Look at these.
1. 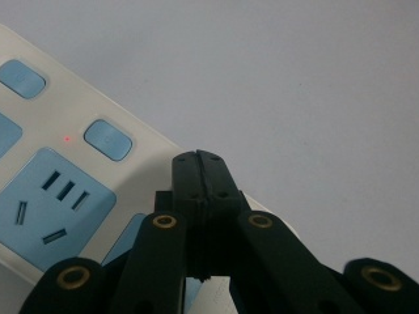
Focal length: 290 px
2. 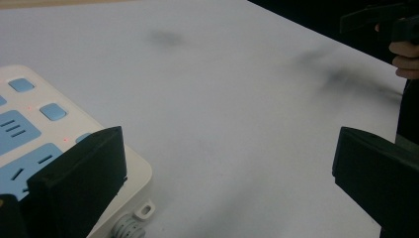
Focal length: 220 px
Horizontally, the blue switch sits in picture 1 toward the left.
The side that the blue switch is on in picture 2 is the left.
